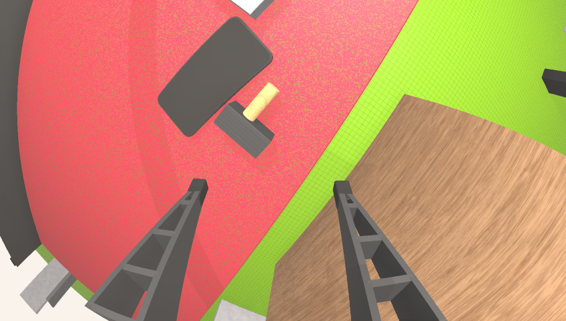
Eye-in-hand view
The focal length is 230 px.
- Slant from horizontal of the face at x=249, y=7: 0 degrees
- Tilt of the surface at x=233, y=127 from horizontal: 0 degrees
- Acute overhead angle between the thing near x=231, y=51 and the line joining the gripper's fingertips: 40 degrees
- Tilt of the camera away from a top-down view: 22 degrees
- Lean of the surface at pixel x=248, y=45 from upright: 90 degrees
